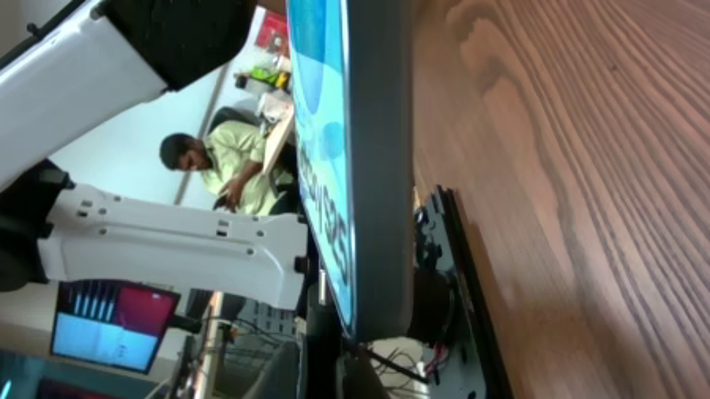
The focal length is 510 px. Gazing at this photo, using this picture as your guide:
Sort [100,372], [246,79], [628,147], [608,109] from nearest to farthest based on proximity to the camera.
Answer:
[628,147] → [608,109] → [100,372] → [246,79]

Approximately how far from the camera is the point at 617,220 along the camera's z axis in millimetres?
353

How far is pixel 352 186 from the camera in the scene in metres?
0.06

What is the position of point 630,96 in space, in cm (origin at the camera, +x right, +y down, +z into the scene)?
(19.6, -7.3, 37.2)

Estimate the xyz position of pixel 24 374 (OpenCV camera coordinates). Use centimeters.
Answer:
(-226.6, 120.2, 339.8)

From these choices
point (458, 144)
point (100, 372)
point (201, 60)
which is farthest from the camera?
point (100, 372)

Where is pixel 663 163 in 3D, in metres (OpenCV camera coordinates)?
(0.195, -0.023, 0.333)

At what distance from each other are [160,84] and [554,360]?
317 millimetres

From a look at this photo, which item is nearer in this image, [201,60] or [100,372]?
[201,60]

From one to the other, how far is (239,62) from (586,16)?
6.581 ft

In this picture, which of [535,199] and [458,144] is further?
[458,144]

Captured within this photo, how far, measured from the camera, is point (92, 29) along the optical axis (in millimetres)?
256

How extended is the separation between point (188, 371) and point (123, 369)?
0.23 m

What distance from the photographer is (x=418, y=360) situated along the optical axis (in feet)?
1.53

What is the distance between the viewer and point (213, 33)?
0.26m

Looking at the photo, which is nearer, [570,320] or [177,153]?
[570,320]

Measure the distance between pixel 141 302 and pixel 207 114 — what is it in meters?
1.31

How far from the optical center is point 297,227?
418 millimetres

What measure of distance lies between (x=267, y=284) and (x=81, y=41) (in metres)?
0.22

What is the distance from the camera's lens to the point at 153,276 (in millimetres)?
385

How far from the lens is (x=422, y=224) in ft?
1.82

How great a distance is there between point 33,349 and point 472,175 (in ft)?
13.32

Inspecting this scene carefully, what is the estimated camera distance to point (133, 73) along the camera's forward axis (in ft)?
0.89
